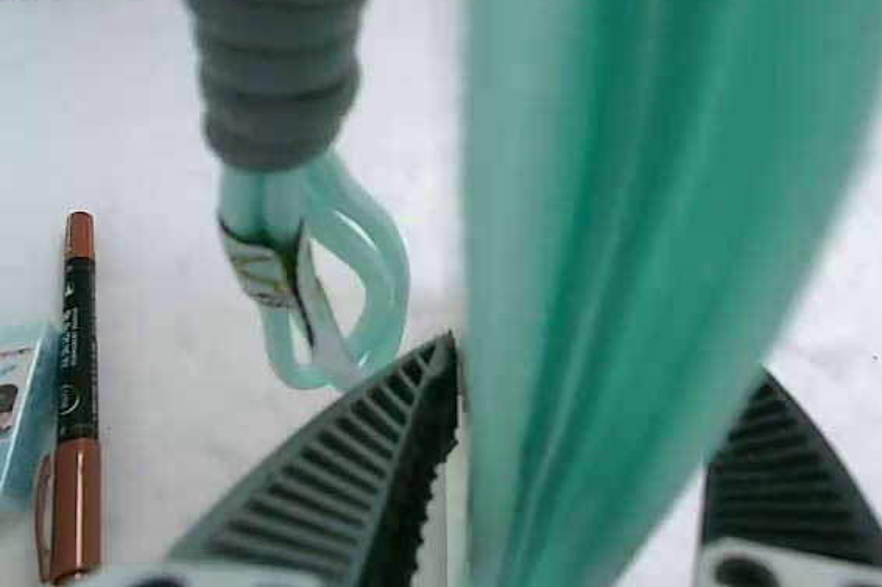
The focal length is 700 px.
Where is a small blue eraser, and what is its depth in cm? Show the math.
Location: (28, 346)
Edge pixels: (28, 324), (28, 506)
Size in the image = 506 − 324 = 182 px
True size ≈ 5.9 cm
Distance from the camera = focal length × true size / size in the image = 700 × 5.9 / 182 = 22.7 cm
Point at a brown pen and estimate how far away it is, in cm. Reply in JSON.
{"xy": [74, 556], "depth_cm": 19.2}
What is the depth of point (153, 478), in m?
0.22
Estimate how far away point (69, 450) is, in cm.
21.2
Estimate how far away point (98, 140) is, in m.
0.32
